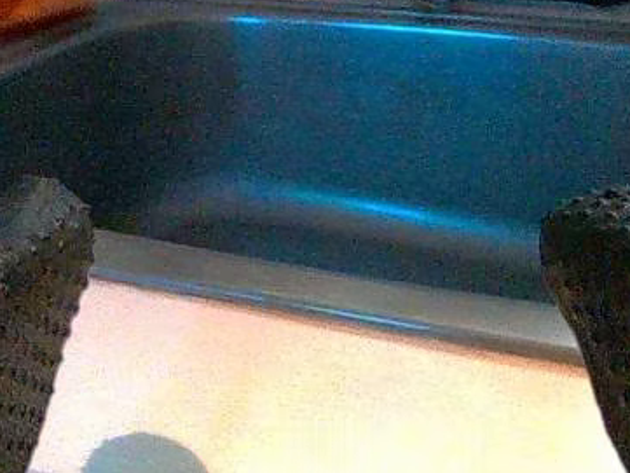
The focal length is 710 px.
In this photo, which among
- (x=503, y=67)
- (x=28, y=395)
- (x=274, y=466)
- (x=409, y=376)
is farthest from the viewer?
(x=503, y=67)

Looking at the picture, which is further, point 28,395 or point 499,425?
point 499,425

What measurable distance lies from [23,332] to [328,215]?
50.3 cm

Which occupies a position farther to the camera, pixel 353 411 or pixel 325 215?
pixel 325 215

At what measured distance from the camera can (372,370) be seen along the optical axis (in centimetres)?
16.6

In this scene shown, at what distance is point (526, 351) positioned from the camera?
0.565ft

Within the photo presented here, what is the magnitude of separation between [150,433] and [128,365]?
22 millimetres

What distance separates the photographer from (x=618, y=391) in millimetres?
90

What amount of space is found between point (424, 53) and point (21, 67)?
28.0 centimetres

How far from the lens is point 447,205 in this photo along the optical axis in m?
0.552

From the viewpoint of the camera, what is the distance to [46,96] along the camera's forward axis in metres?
0.433

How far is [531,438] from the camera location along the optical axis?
0.150 meters

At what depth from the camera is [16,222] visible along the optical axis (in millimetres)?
81

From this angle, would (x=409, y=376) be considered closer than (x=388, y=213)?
Yes

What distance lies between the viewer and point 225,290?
0.624 ft

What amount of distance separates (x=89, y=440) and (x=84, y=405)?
1.0cm

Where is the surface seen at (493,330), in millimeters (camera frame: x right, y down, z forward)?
(43, 23, 179)

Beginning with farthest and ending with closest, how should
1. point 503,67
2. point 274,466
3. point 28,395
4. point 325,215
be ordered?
point 325,215, point 503,67, point 274,466, point 28,395

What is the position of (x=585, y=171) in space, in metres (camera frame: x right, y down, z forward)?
(0.191, -0.047, 0.507)

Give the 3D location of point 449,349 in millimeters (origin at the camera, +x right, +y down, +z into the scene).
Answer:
(31, 26, 173)

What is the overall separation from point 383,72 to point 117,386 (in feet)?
1.339

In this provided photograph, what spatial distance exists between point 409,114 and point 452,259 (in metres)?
0.116

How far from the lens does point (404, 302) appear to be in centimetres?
18.8
